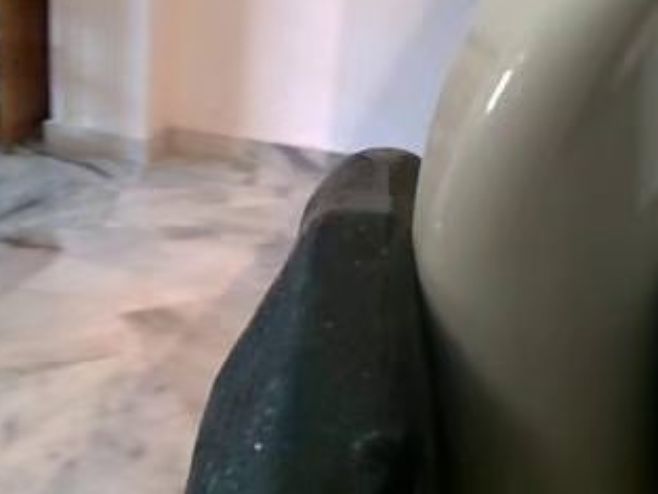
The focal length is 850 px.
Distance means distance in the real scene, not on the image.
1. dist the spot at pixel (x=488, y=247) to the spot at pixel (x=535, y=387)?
12 mm
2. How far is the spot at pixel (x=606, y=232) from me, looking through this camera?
59 mm
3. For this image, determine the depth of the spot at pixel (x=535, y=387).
64 mm
